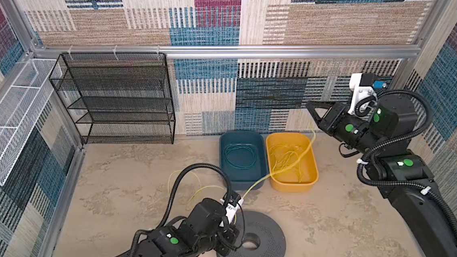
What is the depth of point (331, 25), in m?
0.944
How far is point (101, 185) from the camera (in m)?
1.090
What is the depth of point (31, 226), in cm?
93.4
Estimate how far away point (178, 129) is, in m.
1.245
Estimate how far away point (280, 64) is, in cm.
104.8
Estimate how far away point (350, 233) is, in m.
0.966
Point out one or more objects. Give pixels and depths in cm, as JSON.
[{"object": "yellow plastic bin", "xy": [291, 158], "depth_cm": 113.1}, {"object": "black wire shelf rack", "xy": [108, 97], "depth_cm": 112.2}]
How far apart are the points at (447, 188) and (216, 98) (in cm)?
78.3
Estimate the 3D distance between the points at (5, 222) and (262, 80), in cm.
90.6
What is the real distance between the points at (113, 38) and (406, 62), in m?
0.953
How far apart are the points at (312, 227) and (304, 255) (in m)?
0.105
